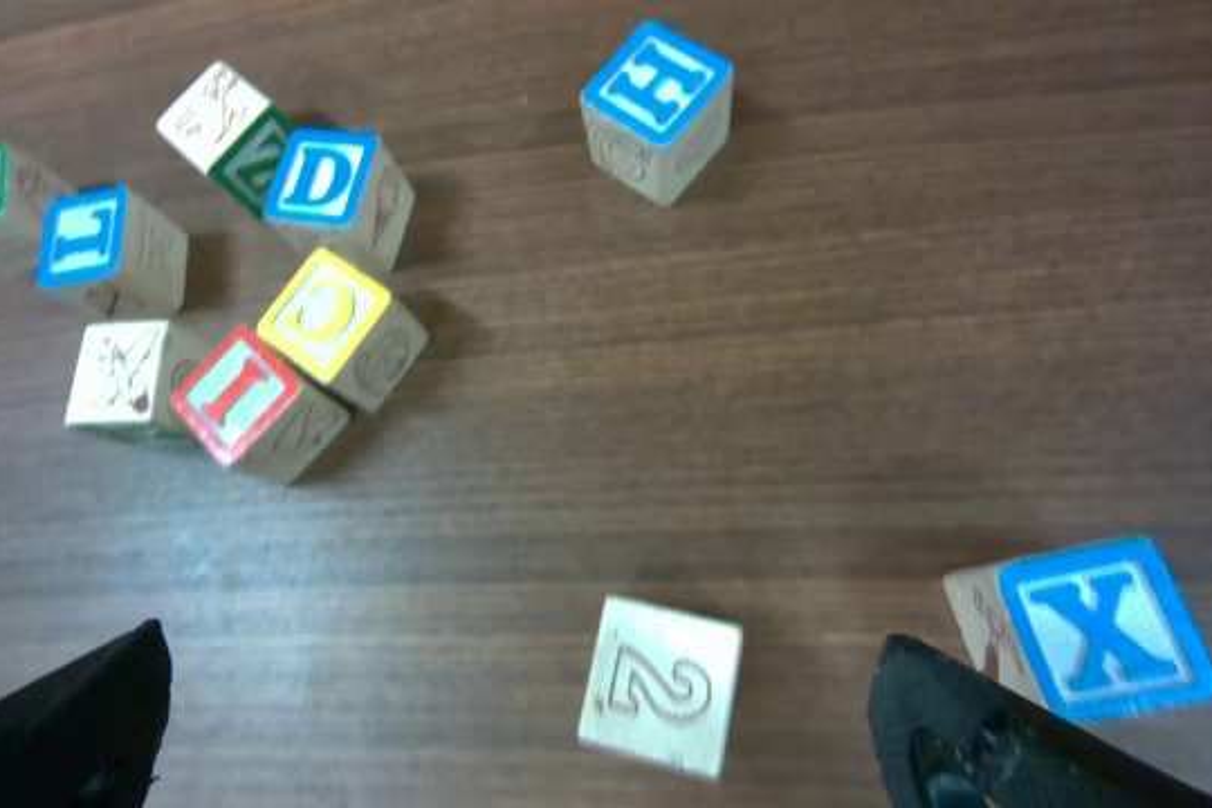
How far should the jaws open to grab the blue-framed cube near (340, 191)? Answer: 40 mm
Let me know the depth of the yellow block near (319, 317). Answer: 196 mm
